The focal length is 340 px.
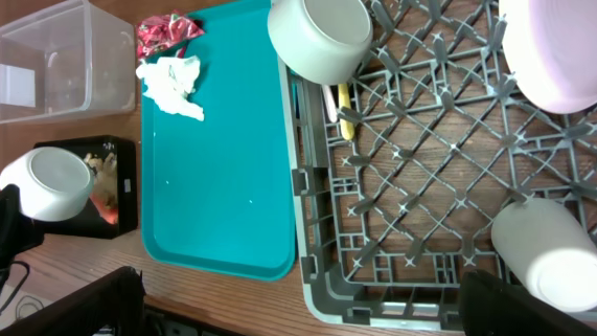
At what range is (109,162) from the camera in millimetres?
637

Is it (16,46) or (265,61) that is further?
(16,46)

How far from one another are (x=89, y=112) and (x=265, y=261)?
412 mm

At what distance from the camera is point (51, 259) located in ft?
2.451

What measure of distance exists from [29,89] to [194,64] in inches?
18.20

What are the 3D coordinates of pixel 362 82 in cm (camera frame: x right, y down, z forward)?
(8.1, -10.8, 42.5)

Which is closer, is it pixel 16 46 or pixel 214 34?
pixel 214 34

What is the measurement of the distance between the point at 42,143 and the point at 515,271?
2.847 ft

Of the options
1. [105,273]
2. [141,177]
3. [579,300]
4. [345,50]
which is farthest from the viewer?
[105,273]

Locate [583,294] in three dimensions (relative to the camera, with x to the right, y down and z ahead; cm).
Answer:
(21.1, 9.3, 24.8)

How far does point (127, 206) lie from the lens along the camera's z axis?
611 mm

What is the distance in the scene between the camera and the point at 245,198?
1.698ft

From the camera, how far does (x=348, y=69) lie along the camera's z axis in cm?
36.3

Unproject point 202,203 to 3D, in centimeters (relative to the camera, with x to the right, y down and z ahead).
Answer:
(-15.6, 5.8, 55.5)

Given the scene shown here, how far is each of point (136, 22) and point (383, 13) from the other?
0.475m

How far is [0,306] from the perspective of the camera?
83.6cm

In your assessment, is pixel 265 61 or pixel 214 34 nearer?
pixel 265 61

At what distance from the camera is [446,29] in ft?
1.257

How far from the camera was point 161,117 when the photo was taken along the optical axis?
0.594 metres

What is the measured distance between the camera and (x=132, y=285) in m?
0.091

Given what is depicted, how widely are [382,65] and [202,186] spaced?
33.4cm

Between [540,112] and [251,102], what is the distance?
0.362 meters

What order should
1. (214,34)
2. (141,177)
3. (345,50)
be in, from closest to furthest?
(345,50) → (214,34) → (141,177)
